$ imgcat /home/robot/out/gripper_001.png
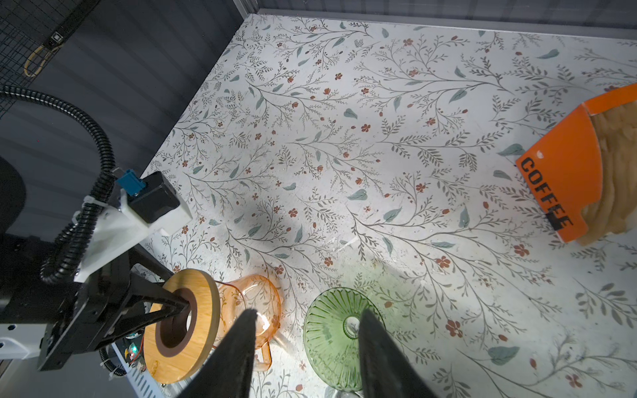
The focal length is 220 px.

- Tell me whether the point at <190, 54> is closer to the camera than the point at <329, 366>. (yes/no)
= No
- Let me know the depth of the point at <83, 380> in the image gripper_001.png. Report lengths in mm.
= 450
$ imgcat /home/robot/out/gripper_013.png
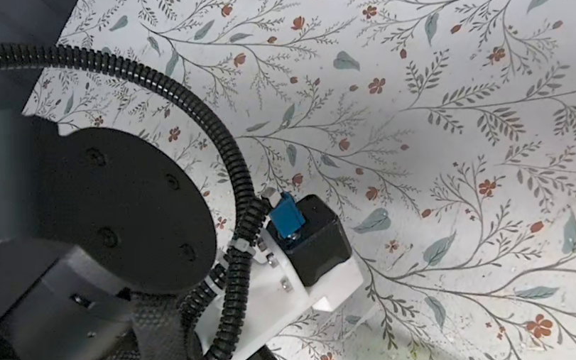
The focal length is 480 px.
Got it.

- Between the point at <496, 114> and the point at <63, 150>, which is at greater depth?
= point at <496, 114>
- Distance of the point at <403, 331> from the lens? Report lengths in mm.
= 352
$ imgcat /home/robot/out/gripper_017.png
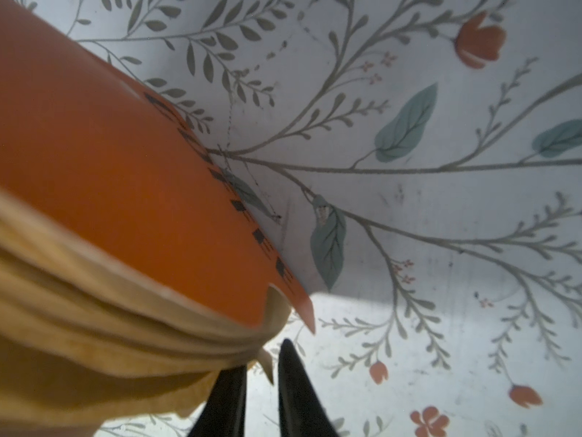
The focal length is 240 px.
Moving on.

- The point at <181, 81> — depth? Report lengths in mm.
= 106
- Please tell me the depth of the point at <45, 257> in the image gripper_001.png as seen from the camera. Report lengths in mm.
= 170
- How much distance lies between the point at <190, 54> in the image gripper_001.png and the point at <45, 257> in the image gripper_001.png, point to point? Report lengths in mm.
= 634
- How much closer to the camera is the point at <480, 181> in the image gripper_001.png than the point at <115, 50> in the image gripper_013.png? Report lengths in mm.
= 345
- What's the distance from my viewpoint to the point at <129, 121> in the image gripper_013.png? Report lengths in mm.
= 604
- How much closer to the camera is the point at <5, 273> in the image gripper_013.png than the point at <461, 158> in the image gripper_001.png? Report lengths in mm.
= 210
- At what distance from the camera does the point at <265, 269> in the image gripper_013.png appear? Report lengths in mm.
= 232
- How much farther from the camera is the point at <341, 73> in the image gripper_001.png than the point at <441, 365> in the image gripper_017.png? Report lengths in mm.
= 363
